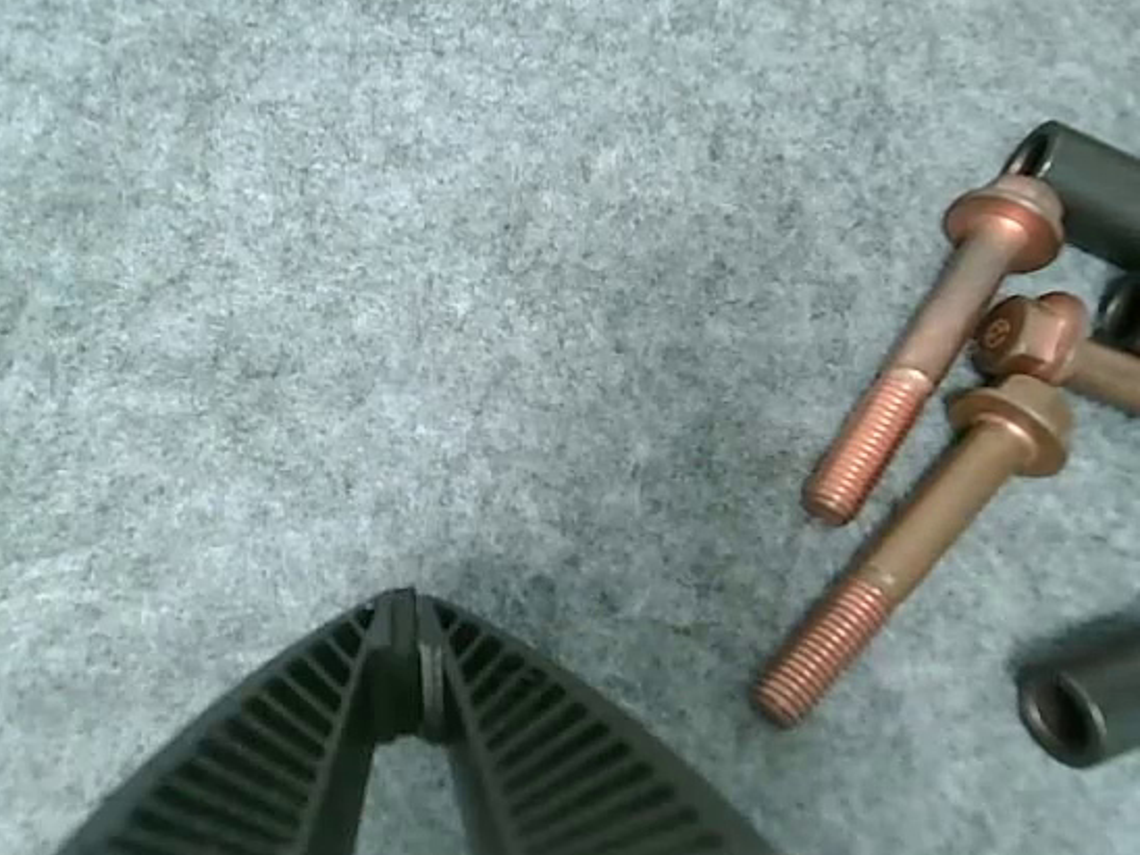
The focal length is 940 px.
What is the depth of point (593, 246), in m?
0.177
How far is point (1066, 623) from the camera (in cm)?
16.9
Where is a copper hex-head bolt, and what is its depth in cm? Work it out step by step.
Pixel: (1003, 225)
Endpoints: (803, 489), (1041, 181)
Span in pixels = √((1041 − 803)² + (489 − 181)²) = 389 px
Physical span ≈ 7.4 cm
Distance = focal length × physical span ÷ span in pixels = 940 × 7.4 ÷ 389 = 17.9 cm
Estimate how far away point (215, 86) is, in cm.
17.7
